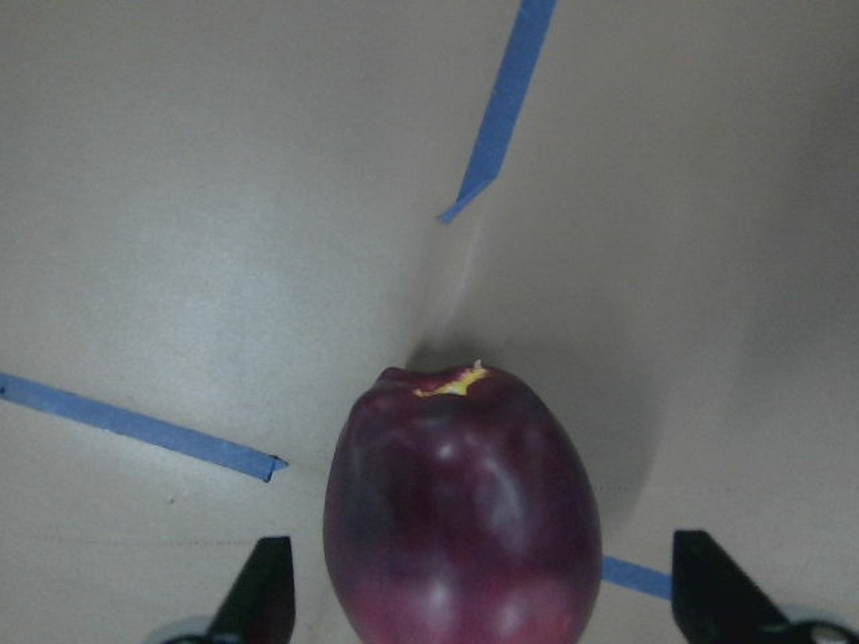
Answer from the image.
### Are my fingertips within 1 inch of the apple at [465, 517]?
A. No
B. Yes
B. Yes

